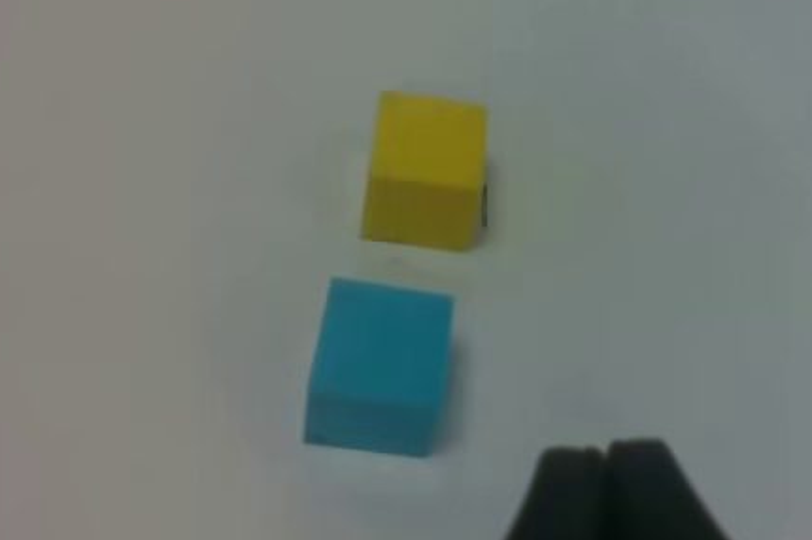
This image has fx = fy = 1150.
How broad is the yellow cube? About 3.9 cm
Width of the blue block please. About 4.1 cm
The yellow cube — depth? About 40.5 cm
